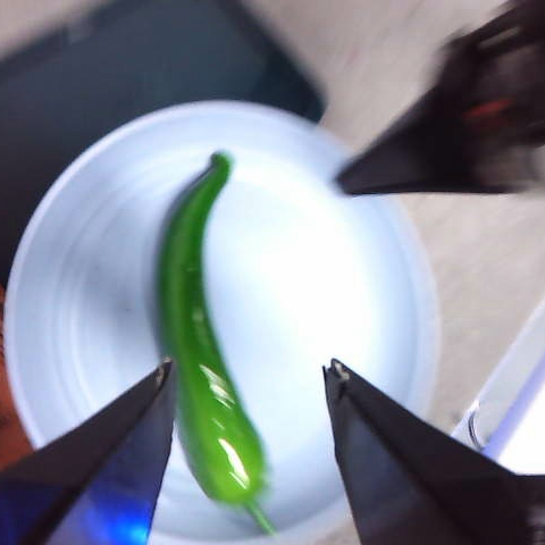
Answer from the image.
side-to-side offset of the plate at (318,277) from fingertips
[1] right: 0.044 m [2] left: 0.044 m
1
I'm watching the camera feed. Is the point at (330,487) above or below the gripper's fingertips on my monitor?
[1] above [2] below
2
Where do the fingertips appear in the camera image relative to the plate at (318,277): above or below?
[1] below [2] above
1
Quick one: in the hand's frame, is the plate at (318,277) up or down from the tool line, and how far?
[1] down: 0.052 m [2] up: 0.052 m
1
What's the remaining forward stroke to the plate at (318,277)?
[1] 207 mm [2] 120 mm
1
